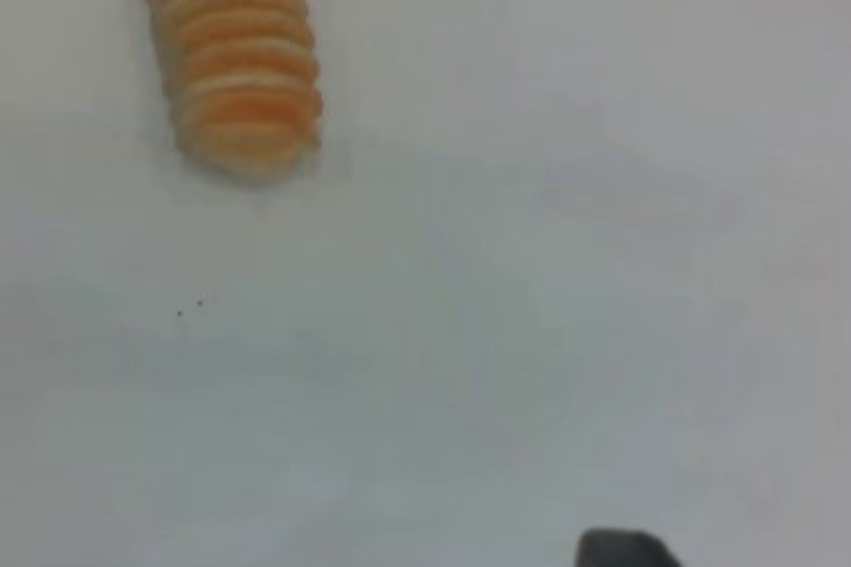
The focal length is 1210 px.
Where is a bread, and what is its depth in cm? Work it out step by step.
Pixel: (234, 36)
Opposite edges: (154, 37), (305, 7)
Apparent size = √((305 − 154)² + (37 − 7)²) = 154 px
Actual size ≈ 6.3 cm
Distance from the camera = focal length × actual size ÷ apparent size = 1210 × 6.3 ÷ 154 = 49.5 cm
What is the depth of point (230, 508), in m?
0.439
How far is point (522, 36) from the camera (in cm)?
53.9
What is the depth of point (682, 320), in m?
0.480
